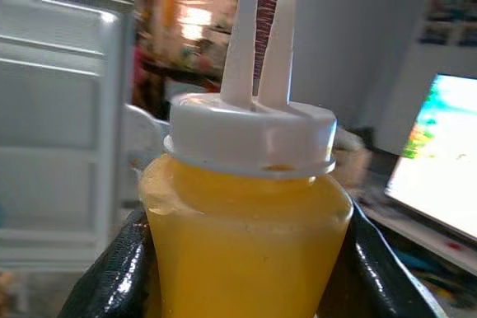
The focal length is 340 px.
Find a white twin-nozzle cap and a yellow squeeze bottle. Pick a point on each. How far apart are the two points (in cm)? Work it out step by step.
White twin-nozzle cap: pixel (236, 132), depth ≈ 6.1 cm
Yellow squeeze bottle: pixel (249, 216), depth ≈ 6.1 cm
Offset in the image plane ≈ 1.5 cm
Depth offset = 6.1 − 6.1 = 0.0 cm
Distance = √(offset in the image plane² + depth offset²) = √(1.5² + 0.0²) = 1.5 cm
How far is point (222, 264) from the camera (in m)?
0.06
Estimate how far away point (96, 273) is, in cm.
6.1
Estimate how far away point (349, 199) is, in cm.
7.5
